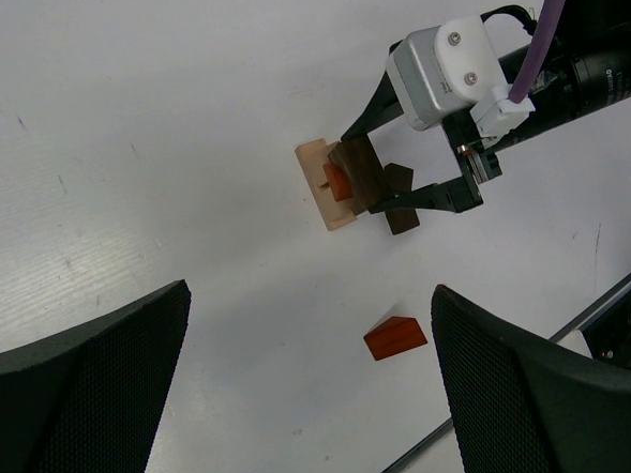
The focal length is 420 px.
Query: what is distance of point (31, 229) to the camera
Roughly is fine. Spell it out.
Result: Thirty-four centimetres.
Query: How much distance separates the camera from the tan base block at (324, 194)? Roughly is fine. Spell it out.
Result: Forty-two centimetres.
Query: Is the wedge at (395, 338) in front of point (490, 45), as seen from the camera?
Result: Nope.
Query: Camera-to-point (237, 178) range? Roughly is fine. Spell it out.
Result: Forty centimetres.
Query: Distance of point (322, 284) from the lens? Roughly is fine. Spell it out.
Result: Forty-two centimetres.
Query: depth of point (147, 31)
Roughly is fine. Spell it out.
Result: Thirty-nine centimetres.
